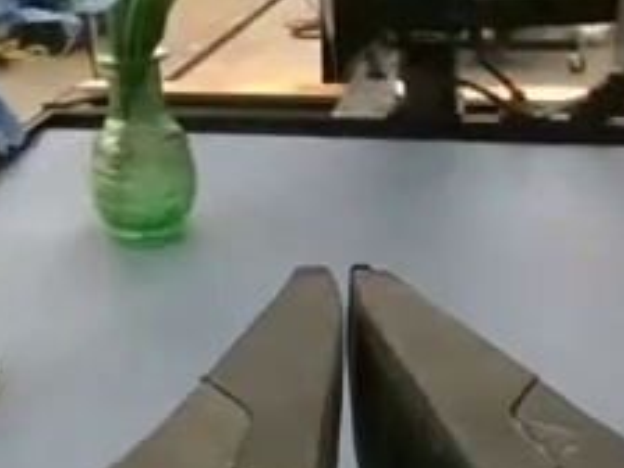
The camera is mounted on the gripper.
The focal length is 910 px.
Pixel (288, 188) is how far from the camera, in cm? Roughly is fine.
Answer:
Close to 73 centimeters.
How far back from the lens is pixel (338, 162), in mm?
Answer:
It's roughly 775 millimeters from the lens.
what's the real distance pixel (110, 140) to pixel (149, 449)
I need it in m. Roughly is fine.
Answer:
roughly 0.57 meters
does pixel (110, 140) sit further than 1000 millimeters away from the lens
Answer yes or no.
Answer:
No.
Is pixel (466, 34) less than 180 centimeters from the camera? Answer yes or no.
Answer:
Yes.
